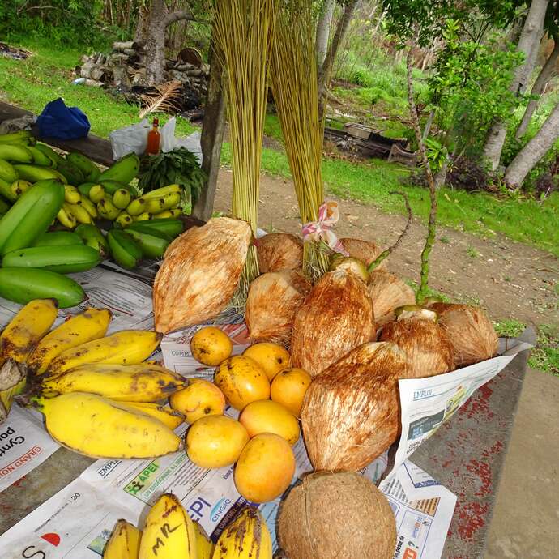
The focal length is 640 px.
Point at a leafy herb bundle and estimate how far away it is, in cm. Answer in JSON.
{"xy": [172, 172], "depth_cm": 144.9}
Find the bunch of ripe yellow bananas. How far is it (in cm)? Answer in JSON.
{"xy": [187, 537], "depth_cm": 64.2}
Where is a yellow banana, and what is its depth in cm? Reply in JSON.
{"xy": [105, 428], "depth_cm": 72.7}
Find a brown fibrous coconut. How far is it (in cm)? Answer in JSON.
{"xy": [354, 408], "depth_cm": 76.1}
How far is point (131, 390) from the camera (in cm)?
77.9
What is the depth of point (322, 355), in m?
0.851
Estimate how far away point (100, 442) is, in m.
0.727
